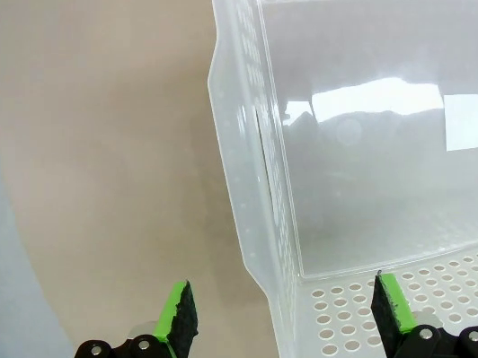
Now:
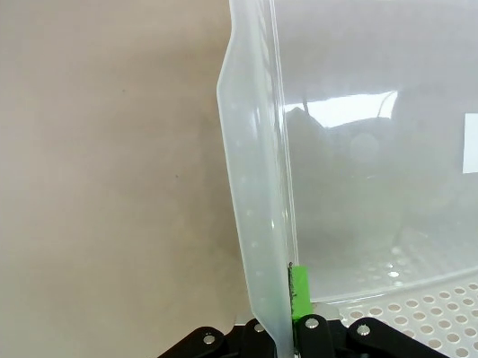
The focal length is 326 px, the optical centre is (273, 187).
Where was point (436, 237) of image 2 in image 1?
out of view
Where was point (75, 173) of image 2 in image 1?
[469, 72]
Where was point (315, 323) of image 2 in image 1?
on the gripper
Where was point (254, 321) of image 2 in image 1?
on the gripper
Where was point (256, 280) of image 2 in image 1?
moved
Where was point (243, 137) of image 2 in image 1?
moved
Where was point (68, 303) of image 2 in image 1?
[424, 220]
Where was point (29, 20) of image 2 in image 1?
out of view
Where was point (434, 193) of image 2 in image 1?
out of view
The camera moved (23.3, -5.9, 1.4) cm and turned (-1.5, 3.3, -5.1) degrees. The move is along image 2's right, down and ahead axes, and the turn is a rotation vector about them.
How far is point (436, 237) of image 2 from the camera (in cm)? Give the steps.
Same point in image 1: out of view, so can't triangulate
Depth by eye ≈ 17.7 cm
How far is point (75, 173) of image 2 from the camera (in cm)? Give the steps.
Same point in image 1: (469, 72)
Lens distortion: too large to triangulate
Depth by eye ≈ 16.2 cm
